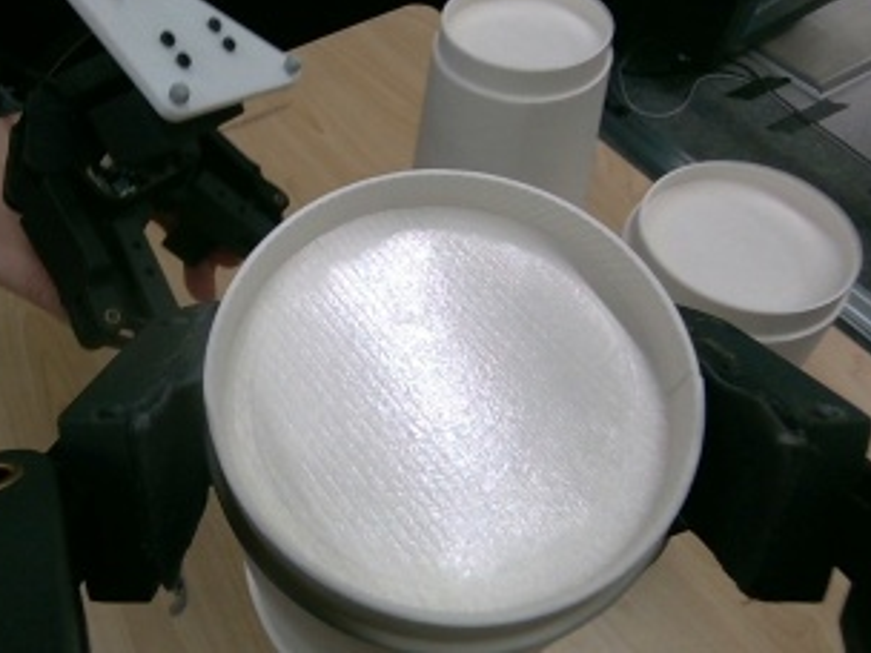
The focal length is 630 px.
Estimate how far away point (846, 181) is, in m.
1.401
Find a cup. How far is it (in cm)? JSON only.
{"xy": [522, 55], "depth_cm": 20.7}
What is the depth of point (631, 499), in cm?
7.4
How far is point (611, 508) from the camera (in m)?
0.073
